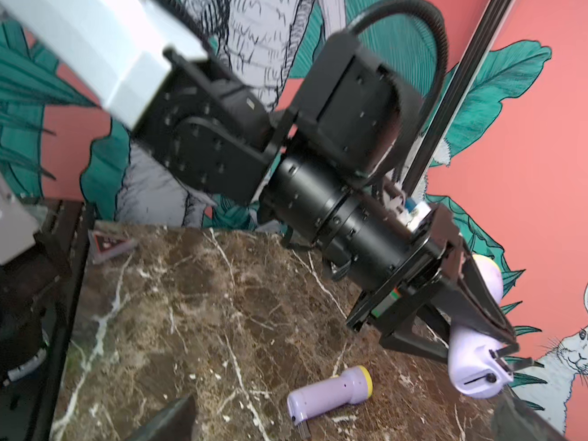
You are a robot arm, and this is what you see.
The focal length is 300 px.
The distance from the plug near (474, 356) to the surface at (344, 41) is 7.7 inches.
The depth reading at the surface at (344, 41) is 6.7 inches.
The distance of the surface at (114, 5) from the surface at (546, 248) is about 27.8 inches.
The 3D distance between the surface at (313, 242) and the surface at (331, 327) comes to 14.3 inches.
